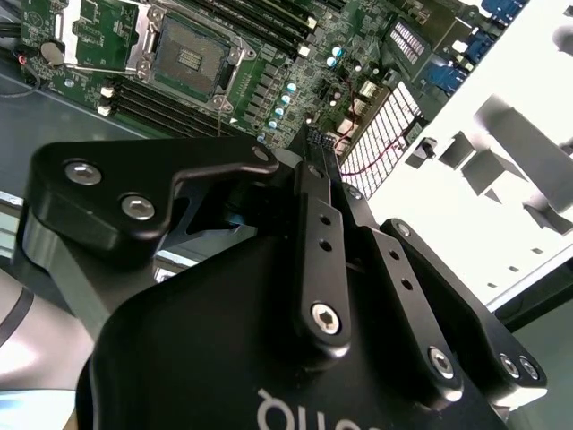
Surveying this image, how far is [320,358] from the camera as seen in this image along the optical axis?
0.212ft

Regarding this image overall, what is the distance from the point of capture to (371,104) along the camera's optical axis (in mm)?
317

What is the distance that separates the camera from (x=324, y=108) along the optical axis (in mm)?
341

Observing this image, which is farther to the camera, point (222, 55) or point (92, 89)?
point (92, 89)

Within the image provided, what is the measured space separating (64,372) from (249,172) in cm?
43.2

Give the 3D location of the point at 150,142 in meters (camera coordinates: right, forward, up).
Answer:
(-0.035, 0.094, 0.019)

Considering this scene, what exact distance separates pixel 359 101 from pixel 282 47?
0.082 meters

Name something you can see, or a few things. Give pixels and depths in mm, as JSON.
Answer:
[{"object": "socket", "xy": [188, 55], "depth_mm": 314}]

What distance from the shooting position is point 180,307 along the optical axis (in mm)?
65

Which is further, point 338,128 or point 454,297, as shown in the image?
point 338,128

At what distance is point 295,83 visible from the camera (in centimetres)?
32.6

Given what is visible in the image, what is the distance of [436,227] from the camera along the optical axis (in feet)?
1.468

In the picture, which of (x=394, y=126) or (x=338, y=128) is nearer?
(x=394, y=126)

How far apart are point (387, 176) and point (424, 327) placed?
142 mm

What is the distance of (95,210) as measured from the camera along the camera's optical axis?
0.069 meters

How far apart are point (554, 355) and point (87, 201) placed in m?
2.188

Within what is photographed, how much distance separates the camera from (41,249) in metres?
0.077

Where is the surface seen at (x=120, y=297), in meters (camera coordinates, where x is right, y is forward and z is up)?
(-0.032, 0.070, -0.017)
